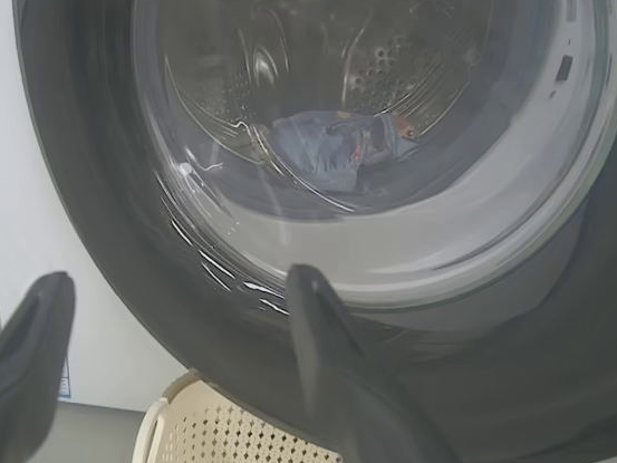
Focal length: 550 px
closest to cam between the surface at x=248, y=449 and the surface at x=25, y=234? surface at x=25, y=234
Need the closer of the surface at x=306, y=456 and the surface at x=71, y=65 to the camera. surface at x=71, y=65
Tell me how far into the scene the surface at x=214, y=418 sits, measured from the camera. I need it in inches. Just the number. 22.9
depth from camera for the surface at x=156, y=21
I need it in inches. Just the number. 15.4
